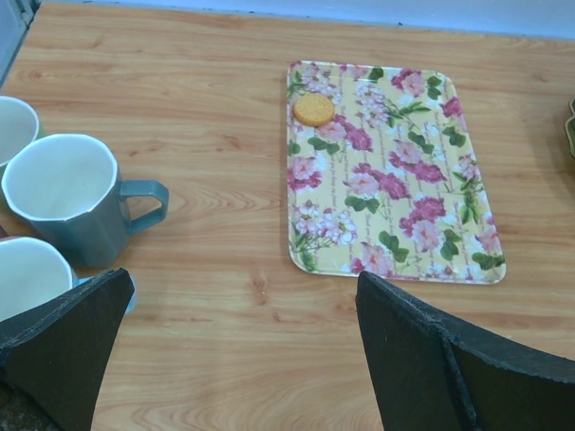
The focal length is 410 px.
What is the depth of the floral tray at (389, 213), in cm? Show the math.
True size ≈ 21.5 cm
Edges: (287, 171), (479, 173)
Apparent size = √((479 − 287)² + (173 − 171)²) = 192 px
Depth = focal length × true size / apparent size = 410 × 21.5 / 192 = 45.9 cm
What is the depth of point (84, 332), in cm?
11.3
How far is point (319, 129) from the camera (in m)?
0.485
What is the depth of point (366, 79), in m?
0.531
